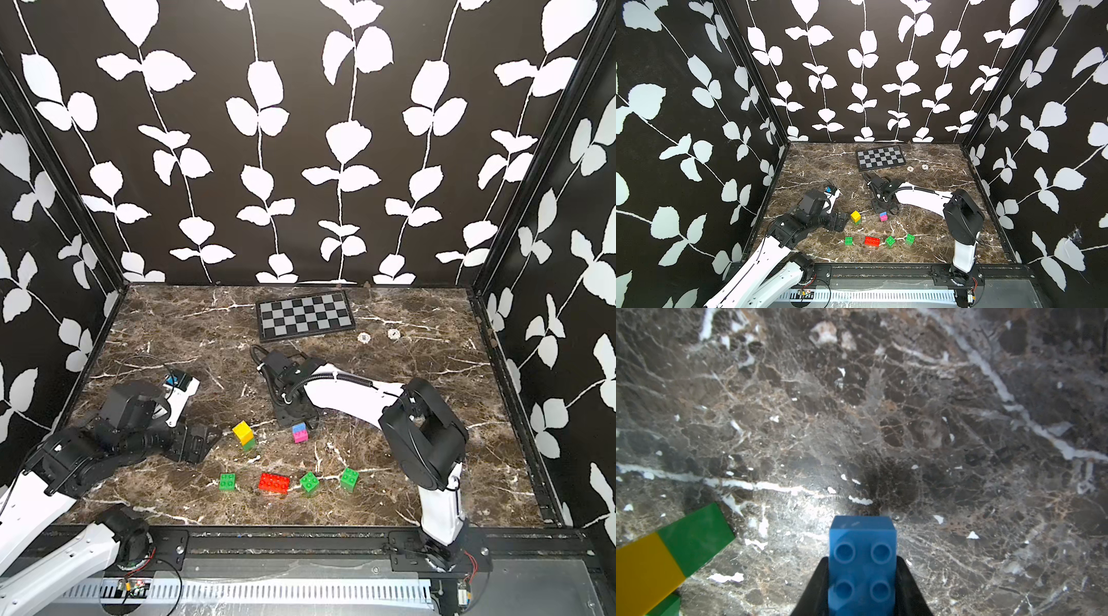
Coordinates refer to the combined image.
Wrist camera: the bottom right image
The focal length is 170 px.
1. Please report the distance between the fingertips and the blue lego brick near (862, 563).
about 16 mm
